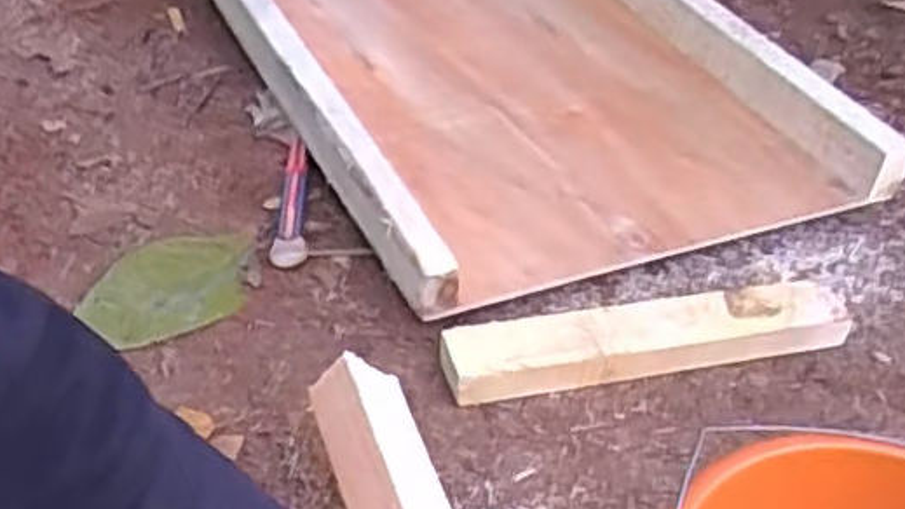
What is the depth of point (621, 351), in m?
0.859
